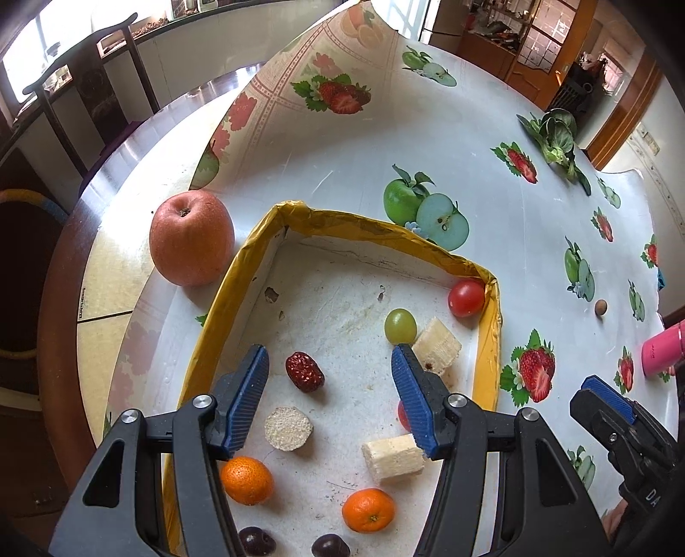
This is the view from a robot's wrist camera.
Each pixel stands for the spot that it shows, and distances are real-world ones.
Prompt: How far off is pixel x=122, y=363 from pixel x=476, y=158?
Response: Estimated: 40.1 centimetres.

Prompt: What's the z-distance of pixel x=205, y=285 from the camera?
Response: I'd say 20.1 centimetres.

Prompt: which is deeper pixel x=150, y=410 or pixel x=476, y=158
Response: I'd go with pixel x=476, y=158.

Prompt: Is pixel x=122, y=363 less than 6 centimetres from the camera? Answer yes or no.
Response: no

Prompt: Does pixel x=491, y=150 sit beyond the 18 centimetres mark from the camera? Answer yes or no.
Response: yes

